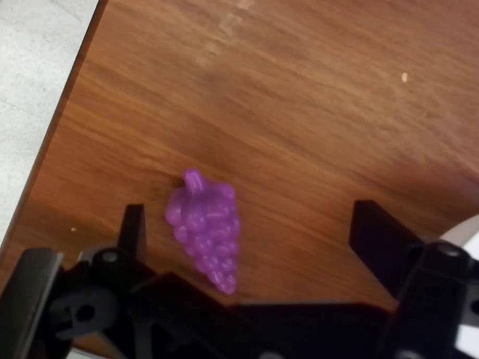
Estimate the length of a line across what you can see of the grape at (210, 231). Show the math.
Physical span: about 3.7 cm
Edges: (173, 230), (239, 233)
Span in pixels = sqrt((239 - 173)^2 + (233 - 230)^2) = 66 px
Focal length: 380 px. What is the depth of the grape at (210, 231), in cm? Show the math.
Depth = focal length * physical span / span in pixels = 380 * 3.7 / 66 = 21.3 cm
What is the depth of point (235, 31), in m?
0.231
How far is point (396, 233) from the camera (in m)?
0.130
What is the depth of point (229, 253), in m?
0.217
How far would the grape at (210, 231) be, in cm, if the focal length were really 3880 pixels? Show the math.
Depth = focal length * physical span / span in pixels = 3880 * 3.7 / 66 = 217.5 cm
